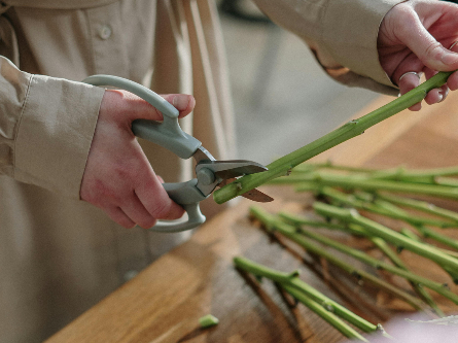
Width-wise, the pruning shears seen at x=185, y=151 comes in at 3 inches.
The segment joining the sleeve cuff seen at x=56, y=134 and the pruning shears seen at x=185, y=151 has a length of 4 inches.
